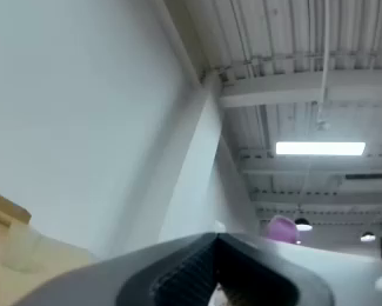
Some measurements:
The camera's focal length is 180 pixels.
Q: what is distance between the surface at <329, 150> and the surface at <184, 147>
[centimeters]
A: My estimate is 184.4 centimeters.
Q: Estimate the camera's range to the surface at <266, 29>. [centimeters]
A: Its depth is about 137.1 centimeters.
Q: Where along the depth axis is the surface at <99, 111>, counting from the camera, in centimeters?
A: It's roughly 94.8 centimeters from the lens.
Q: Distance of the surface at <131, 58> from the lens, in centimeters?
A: About 110.3 centimeters.
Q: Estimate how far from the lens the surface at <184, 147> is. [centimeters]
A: It's about 138.4 centimeters away.
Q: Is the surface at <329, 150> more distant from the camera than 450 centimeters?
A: Nope
